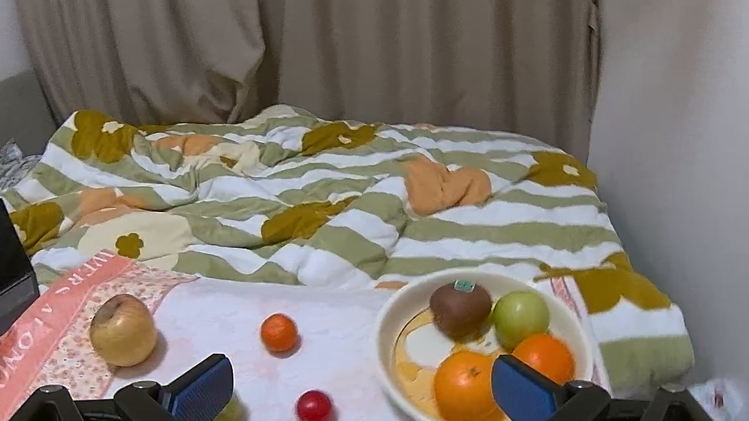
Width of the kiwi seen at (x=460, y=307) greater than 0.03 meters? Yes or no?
Yes.
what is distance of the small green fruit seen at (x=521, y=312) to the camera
0.367 meters.
